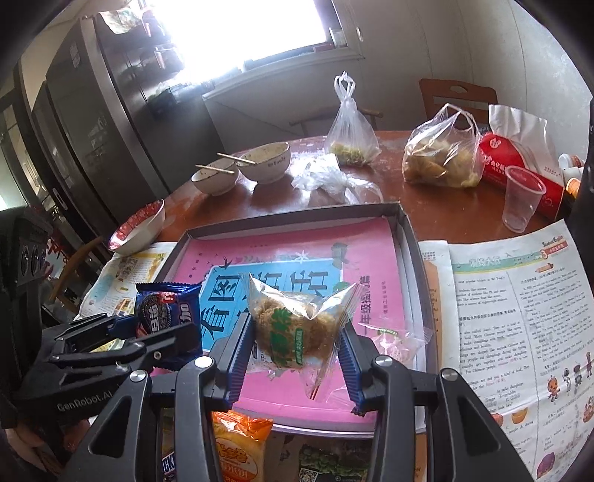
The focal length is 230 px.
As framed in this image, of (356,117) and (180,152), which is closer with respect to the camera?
(356,117)

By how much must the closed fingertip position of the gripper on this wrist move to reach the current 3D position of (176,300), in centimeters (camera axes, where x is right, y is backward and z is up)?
(-8.4, -1.4, 0.7)

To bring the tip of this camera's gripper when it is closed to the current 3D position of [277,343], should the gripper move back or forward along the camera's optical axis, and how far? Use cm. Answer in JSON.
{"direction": "back", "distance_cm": 2.3}

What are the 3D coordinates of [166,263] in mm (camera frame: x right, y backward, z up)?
(-179, -283, -5)

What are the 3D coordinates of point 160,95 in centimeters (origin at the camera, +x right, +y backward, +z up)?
(-56.0, -64.1, 68.3)

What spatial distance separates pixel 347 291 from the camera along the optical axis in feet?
0.380

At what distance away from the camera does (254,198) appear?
0.422m

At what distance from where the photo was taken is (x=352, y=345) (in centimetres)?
9.0

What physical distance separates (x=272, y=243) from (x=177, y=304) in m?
0.163

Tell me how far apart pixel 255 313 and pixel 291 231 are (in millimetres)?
186

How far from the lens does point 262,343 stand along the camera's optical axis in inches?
4.35

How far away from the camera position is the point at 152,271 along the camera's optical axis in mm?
347

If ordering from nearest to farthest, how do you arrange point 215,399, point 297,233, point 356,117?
point 215,399
point 297,233
point 356,117

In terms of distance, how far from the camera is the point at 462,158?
0.254 meters

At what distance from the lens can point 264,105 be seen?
1.050m

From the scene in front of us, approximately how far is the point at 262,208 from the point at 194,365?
33.8cm

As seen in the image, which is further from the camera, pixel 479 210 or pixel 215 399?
pixel 479 210

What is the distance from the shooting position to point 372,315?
18.7 centimetres

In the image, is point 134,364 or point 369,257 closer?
point 134,364

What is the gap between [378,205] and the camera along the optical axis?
241 mm

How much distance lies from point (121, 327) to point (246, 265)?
16.4 centimetres

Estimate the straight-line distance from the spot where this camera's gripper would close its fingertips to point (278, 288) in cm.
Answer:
10.8

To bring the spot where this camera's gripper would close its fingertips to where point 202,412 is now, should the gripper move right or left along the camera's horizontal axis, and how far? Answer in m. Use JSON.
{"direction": "left", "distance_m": 0.029}

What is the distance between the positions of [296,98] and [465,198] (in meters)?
1.089

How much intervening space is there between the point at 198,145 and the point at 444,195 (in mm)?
1163

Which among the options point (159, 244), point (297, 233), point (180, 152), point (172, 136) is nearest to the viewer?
point (297, 233)

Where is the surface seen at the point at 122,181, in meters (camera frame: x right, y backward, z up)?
(-0.774, -0.763, 0.348)
